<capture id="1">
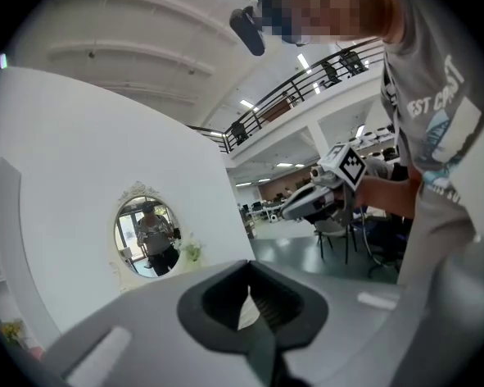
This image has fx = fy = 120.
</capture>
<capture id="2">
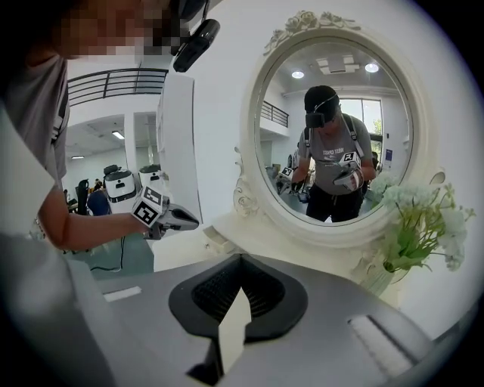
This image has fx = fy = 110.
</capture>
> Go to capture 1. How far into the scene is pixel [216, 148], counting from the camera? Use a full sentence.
From the lens, pixel [216, 148] is about 1.59m away.
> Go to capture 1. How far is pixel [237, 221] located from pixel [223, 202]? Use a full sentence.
Pixel [237, 221] and pixel [223, 202] are 0.28m apart.
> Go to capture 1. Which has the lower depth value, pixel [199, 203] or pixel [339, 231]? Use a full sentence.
The nearer to the camera, of pixel [199, 203] and pixel [339, 231], is pixel [199, 203].
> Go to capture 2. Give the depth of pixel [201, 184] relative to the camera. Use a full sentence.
The depth of pixel [201, 184] is 1.03m.
